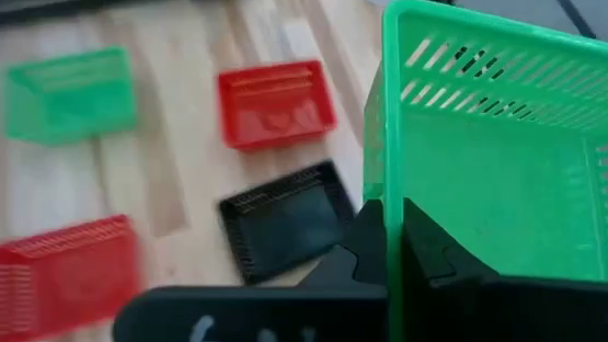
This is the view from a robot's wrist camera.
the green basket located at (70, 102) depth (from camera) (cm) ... 53.2
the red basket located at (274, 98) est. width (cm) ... 16.1
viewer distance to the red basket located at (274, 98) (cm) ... 55.9
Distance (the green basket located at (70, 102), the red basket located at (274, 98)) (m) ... 0.308
